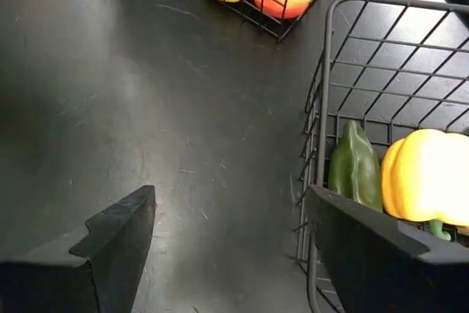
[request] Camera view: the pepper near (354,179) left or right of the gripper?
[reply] right
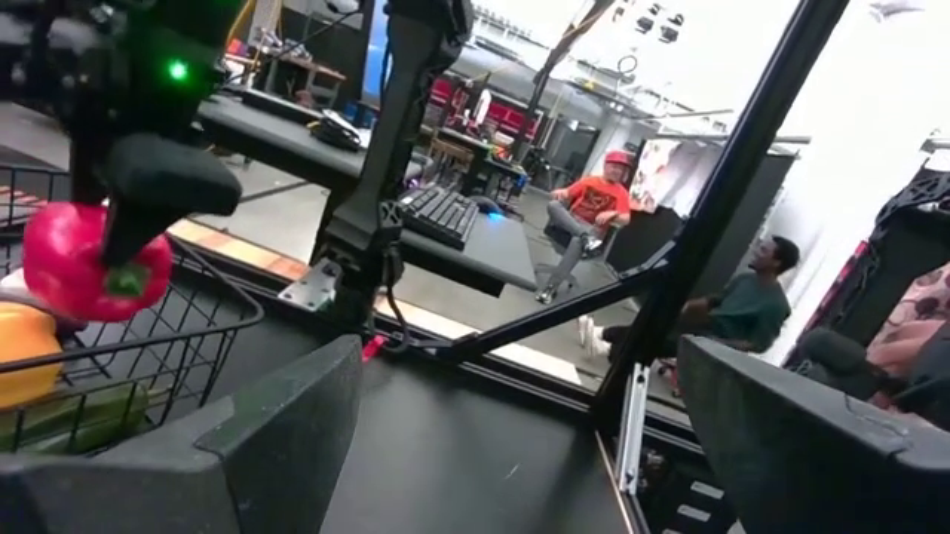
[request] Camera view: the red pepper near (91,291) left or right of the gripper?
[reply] left
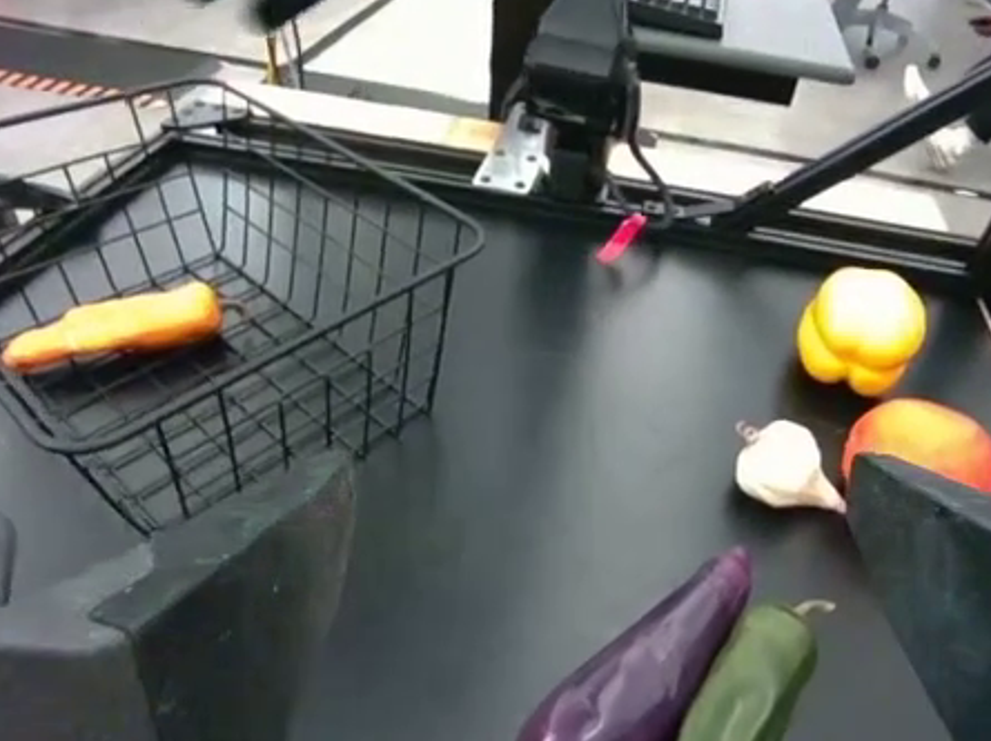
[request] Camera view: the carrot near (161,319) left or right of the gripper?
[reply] left
